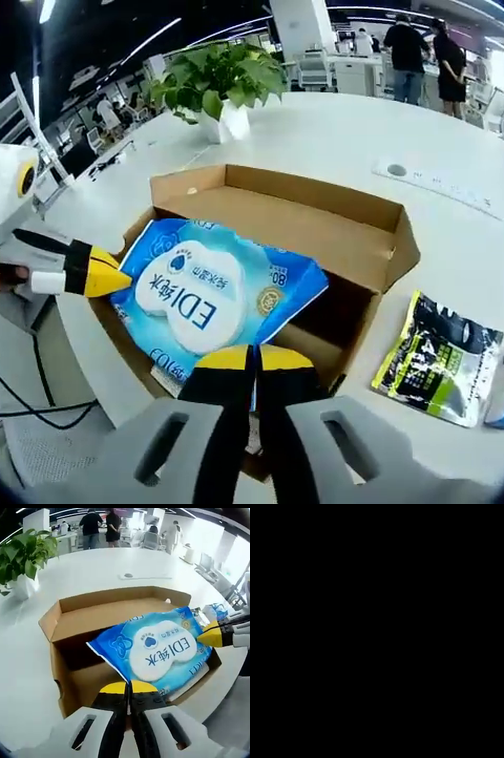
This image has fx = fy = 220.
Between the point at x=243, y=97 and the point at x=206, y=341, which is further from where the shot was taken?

The point at x=243, y=97.

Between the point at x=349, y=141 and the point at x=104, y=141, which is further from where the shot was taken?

The point at x=104, y=141.

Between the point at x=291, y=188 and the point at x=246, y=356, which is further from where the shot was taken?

The point at x=291, y=188.

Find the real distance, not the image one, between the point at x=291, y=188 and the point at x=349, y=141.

Roughly 26.2 cm.

